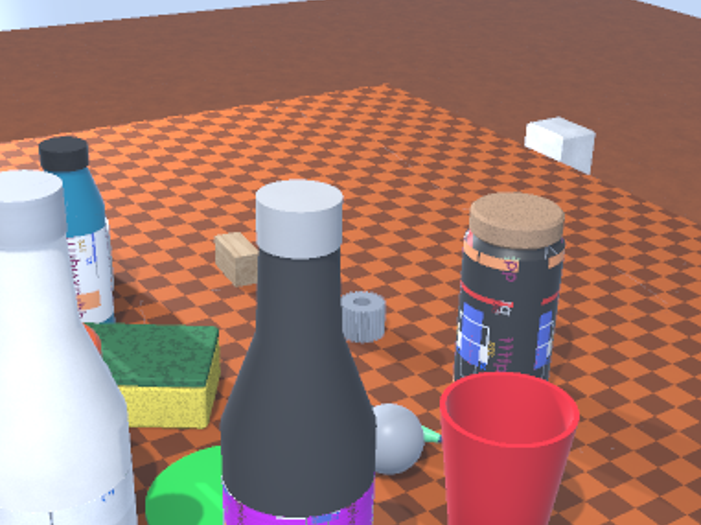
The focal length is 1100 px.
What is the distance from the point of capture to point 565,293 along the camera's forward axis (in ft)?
2.742

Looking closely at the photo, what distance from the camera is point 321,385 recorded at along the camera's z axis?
395mm

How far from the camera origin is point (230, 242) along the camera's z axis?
33.31 inches

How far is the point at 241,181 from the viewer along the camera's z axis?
1.028 m

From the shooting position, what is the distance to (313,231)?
0.374 meters

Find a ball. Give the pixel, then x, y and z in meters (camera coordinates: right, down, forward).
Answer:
[396, 439], at (0.025, 0.097, 0.600)

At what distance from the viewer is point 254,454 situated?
0.399 meters

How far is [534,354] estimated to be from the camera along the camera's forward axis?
2.185ft

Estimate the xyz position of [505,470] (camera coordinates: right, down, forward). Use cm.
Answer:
(7.3, 9.8, 51.2)

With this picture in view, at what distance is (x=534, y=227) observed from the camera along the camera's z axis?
0.631m

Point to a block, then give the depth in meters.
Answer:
[236, 258], 0.822 meters

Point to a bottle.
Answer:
(298,476)
